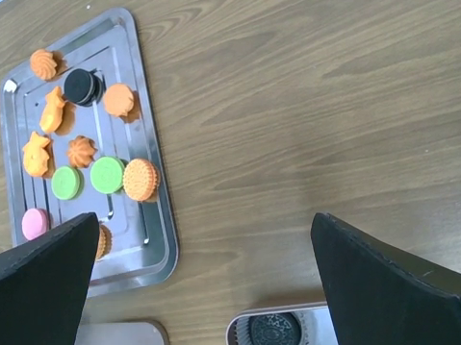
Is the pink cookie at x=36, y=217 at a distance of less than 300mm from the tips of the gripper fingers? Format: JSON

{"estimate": false}

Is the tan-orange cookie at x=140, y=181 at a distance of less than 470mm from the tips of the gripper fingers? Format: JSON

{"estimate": true}

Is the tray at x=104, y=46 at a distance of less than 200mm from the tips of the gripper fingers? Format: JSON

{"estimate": false}

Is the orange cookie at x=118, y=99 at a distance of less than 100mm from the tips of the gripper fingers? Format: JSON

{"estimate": false}

